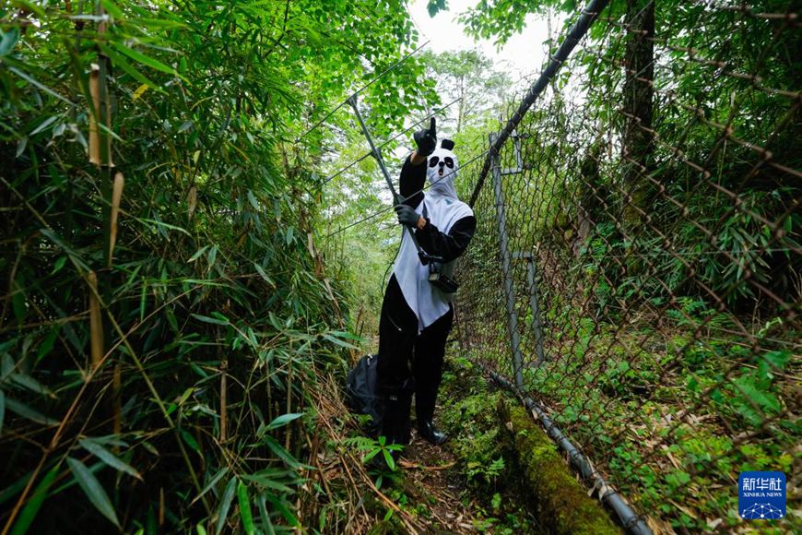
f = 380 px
The distance from the camera to the panda mask is 220 cm.
The distance between the lens and the black bag on ground is 212 cm.
The camera's distance to the black boot located at (428, 417) comes out to 229 cm.
Measured in 3D, the distance from the panda mask located at (442, 171) to the black boot located at (428, 417) is 145 cm.
Seen from the camera, the metal fence post located at (507, 267) lies at a depth of 213 cm.
Measured from the camera, pixel (424, 372) is 218 cm away.
Between pixel (404, 273) and pixel (307, 417), the nearer to the camera turns out to be pixel (307, 417).
A string stretched from the metal fence post located at (507, 267) to the black bag on ground located at (365, 393) would measure 105 cm.
